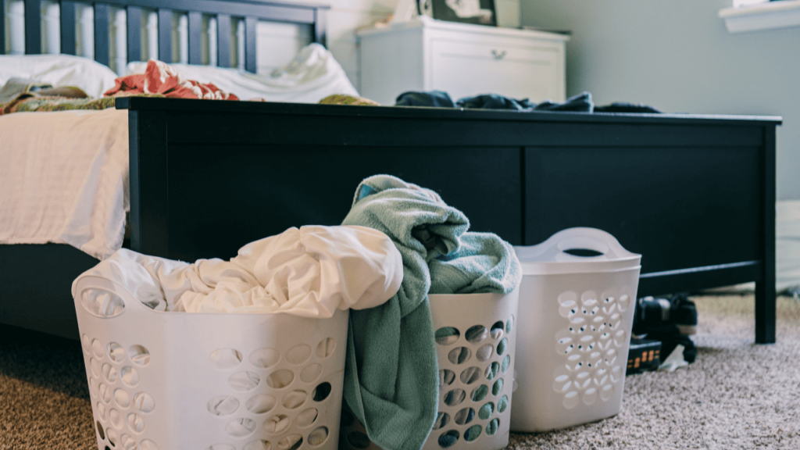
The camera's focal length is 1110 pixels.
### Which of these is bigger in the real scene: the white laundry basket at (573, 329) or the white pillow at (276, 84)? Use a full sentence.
In actual size, the bigger of the white pillow at (276, 84) and the white laundry basket at (573, 329) is the white pillow.

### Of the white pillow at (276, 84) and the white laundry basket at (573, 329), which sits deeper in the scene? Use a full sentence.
For the white pillow at (276, 84) versus the white laundry basket at (573, 329), the deeper object is the white pillow.

